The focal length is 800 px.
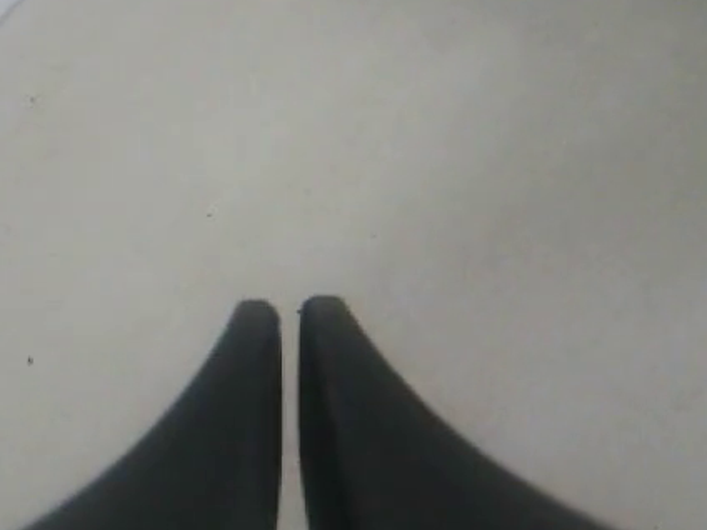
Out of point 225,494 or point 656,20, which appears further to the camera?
point 656,20

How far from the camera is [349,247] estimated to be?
0.386 metres

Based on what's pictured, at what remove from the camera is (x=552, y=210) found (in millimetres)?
367

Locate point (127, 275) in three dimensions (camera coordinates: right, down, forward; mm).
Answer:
(-118, 6, 412)

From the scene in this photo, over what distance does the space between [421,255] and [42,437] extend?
0.703ft

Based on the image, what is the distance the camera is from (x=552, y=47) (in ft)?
1.234

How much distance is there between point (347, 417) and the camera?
9.0 cm

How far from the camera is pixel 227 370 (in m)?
0.100

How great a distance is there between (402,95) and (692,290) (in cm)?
15.2

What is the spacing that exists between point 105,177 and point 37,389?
0.117m

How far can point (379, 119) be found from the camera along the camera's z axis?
15.41 inches

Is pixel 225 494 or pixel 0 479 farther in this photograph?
pixel 0 479

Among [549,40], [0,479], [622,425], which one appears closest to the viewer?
[622,425]

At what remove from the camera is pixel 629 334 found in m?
0.353

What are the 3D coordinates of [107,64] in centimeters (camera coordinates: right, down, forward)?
(-13.7, -11.2, 43.3)

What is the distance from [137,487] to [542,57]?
0.342m

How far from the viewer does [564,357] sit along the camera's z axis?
0.357 metres

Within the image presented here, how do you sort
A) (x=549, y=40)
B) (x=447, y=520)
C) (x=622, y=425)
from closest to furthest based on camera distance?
(x=447, y=520) → (x=622, y=425) → (x=549, y=40)

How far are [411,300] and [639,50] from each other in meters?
0.150

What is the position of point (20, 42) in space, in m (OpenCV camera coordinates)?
(-0.195, -0.130, 0.449)

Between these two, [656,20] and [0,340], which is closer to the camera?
[656,20]

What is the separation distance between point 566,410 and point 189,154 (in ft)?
0.718

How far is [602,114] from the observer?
367 mm
